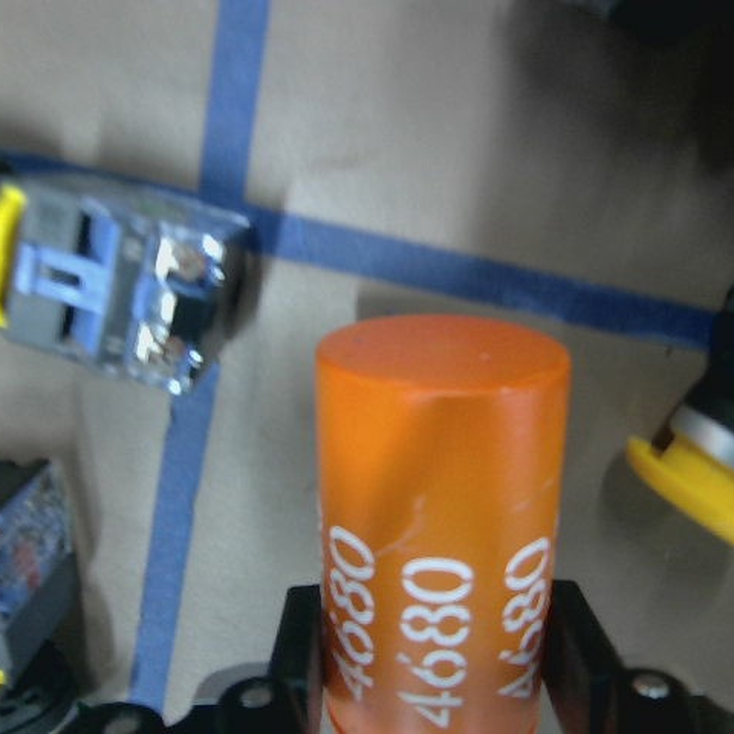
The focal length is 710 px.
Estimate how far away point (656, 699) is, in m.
0.104
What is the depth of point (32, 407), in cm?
16.9
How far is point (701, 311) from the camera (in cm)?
15.9
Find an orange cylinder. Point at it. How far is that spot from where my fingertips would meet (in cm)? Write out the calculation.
Where the fingertips would meet: pixel (429, 624), depth ≈ 16.0 cm
Orange cylinder: pixel (442, 409), depth ≈ 10.2 cm
Forward = object depth - fingertip depth = 10.2 - 16.0 = -5.8 cm
Right of the fingertips ≈ -0.3 cm
Down from the fingertips ≈ -5.2 cm
Distance = √(forward² + right² + down²) = √((-5.8)² + (-0.3)² + (-5.2)²) = 7.8 cm
